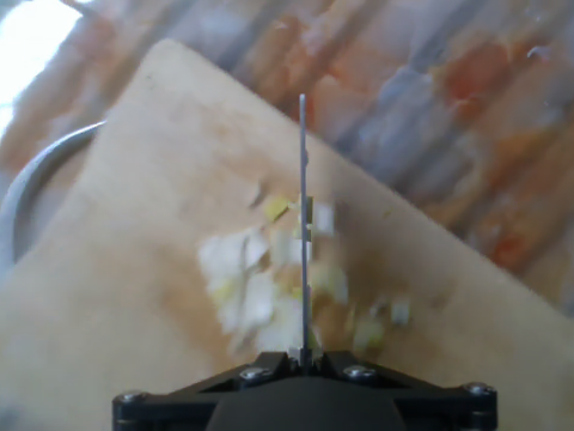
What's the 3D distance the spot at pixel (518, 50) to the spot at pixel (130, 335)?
Around 26.4 centimeters.
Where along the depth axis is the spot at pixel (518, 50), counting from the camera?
Around 28.7 centimeters.
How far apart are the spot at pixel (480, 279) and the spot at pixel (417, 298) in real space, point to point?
Around 3.5 centimeters.
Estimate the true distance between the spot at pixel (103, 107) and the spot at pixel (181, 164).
Around 6.1 centimeters.
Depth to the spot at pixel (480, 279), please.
Around 28.5 centimeters.
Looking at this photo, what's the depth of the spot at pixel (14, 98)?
Around 31.9 centimeters.
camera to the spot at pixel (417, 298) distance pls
Around 28.8 centimeters.
